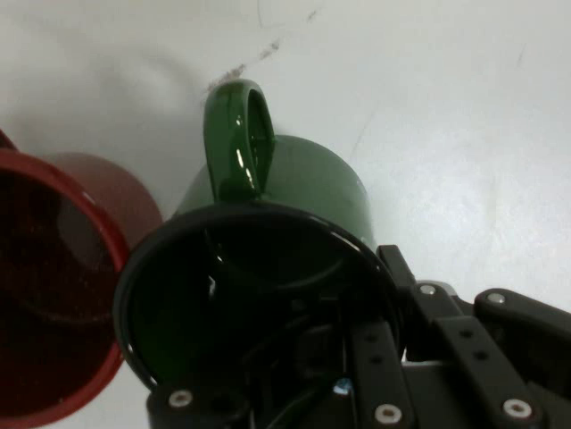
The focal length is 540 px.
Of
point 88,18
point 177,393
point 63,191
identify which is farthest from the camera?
point 88,18

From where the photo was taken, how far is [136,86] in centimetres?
27.1

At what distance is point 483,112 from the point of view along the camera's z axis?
0.28 metres

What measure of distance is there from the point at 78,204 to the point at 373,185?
6.08 inches

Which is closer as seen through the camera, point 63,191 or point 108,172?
point 63,191

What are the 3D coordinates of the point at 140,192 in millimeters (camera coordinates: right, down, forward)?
(-69, -10, 258)

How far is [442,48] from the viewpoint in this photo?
27.5 centimetres

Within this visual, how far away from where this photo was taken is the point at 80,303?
0.925 feet

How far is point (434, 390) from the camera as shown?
0.11m

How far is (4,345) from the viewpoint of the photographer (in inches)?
9.74

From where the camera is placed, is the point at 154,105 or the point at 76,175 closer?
the point at 76,175

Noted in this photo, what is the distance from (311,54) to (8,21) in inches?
5.88

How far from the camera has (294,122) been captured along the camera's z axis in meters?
0.28

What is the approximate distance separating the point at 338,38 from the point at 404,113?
0.05m

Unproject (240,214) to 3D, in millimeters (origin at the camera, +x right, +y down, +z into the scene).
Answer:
(-12, 0, 137)

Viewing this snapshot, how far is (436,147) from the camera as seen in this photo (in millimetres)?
284

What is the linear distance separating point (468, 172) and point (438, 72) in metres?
0.05

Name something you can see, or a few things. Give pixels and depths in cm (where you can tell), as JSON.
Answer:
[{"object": "red mug", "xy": [53, 295], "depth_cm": 28.1}, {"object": "green mug", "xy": [304, 192]}]
